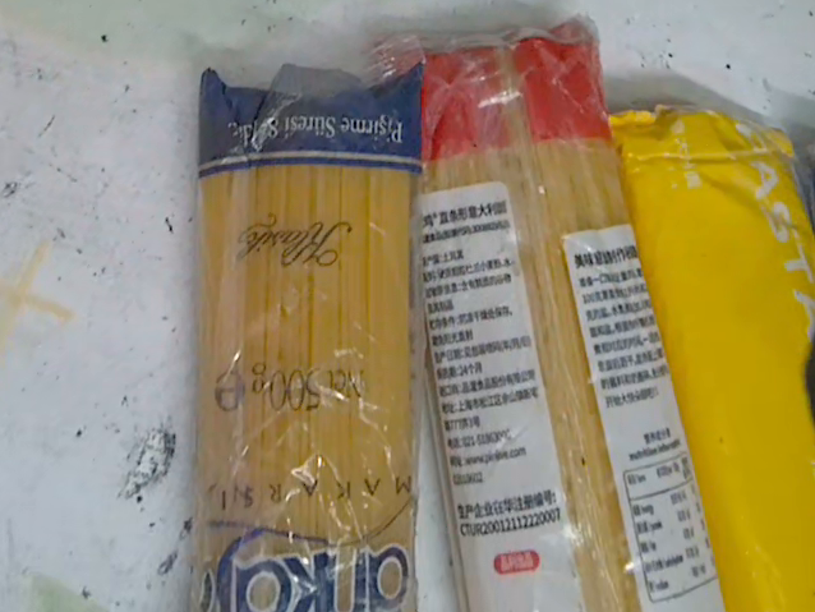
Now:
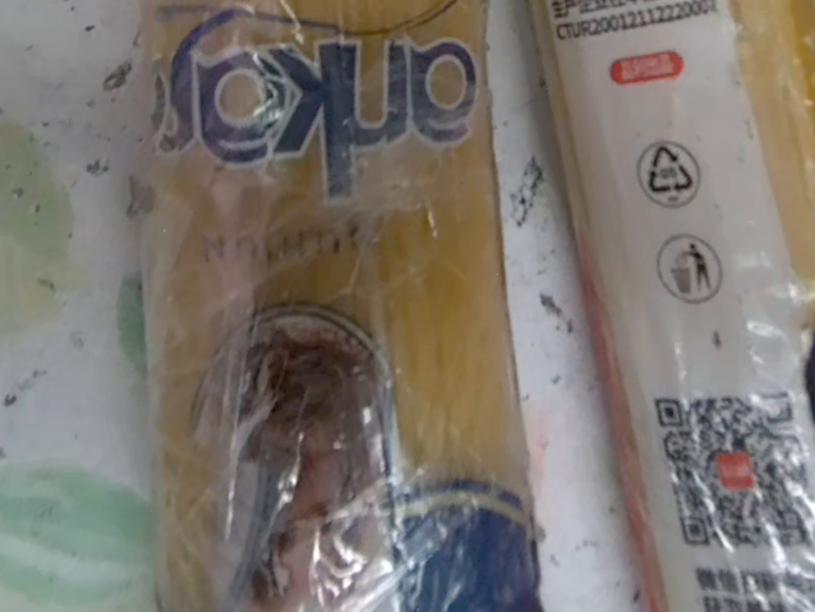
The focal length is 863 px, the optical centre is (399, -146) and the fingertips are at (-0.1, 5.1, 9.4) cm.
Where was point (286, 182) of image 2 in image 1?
out of view
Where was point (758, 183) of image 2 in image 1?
out of view
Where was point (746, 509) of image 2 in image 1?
out of view
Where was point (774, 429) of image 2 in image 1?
out of view
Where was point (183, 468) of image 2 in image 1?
out of view
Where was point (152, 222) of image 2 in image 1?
out of view
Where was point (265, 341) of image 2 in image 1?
out of view
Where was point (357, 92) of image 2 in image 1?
[335, 589]
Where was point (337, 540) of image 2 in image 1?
out of view
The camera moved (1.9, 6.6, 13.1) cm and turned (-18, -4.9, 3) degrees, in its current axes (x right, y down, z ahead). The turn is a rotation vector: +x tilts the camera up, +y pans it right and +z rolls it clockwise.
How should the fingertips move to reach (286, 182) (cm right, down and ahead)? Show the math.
Match in image 1: out of view, so can't triangulate
Depth by eye ≈ 13.8 cm
Right of the camera ≈ -1.8 cm
Down from the camera ≈ 4.9 cm
From the fingertips = (right, down, depth) − fingertips = (-1.8, 4.9, 13.8) − (-0.1, 5.1, 9.4) = (-1.7, -0.2, 4.4) cm
If I closed now, would that point be between the fingertips? no
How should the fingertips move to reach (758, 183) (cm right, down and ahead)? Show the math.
Match in image 1: out of view, so can't triangulate
Depth by eye ≈ 15.4 cm
Right of the camera ≈ 6.4 cm
Down from the camera ≈ 5.5 cm
From the fingertips = (right, down, depth) − fingertips = (6.4, 5.5, 15.4) − (-0.1, 5.1, 9.4) = (6.5, 0.4, 6.0) cm
If I closed now, would that point be between the fingertips? no
